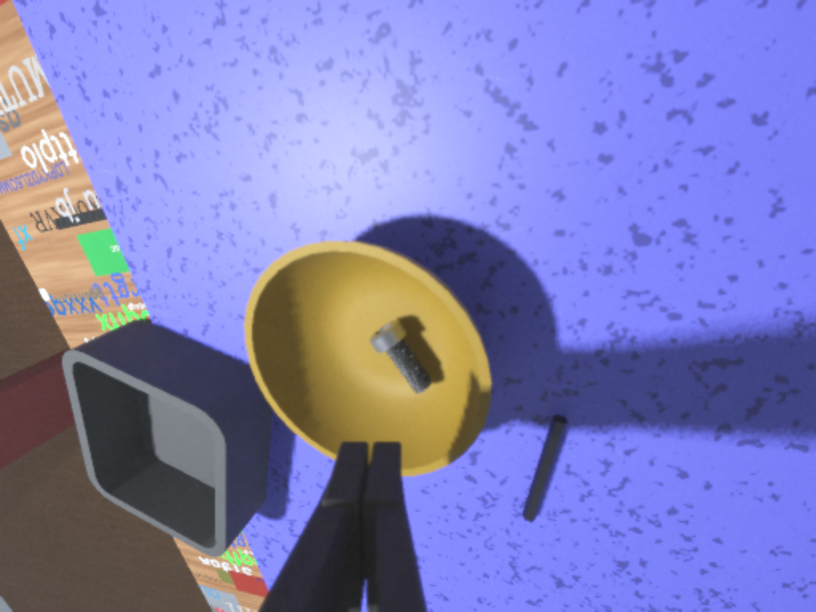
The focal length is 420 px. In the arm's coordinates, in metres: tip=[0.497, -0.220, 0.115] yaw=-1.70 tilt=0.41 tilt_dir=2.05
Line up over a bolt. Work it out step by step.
Bolt: at (400, 356)
Spot straight below the gripper: (430, 379)
Gap right in the picture ≈ -0.008 m
Gap up in the picture ≈ 0.013 m
Picture right, in the arm's axes = (cos(yaw), sin(yaw)) = (cos(-1.70), sin(-1.70)) = (-0.129, -0.992)
Picture up, in the arm's axes = (-sin(yaw), cos(yaw)) = (0.992, -0.129)
Move = gap right · picture right + gap up · picture up = -0.008 · (-0.129, -0.992) + 0.013 · (0.992, -0.129) = (0.014, 0.006) m
Target = tip + move = (0.497, -0.220) + (0.014, 0.006) = (0.511, -0.214) m
Distance to move = √(0.014² + 0.006²) = 0.015 m
Lined up before moving (within 0.02 m)? 0.015 < 0.02, so yes
